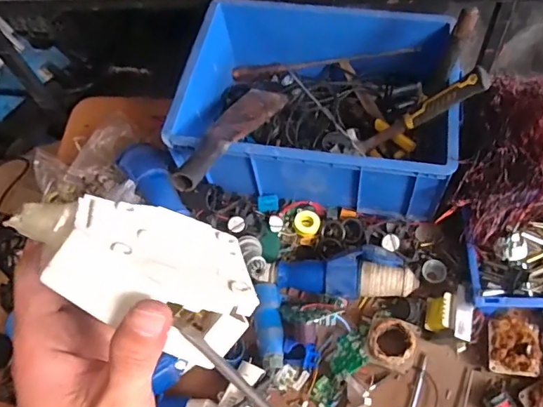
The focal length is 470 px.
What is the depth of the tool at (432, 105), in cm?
81.9
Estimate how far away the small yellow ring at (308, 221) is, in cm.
87.2
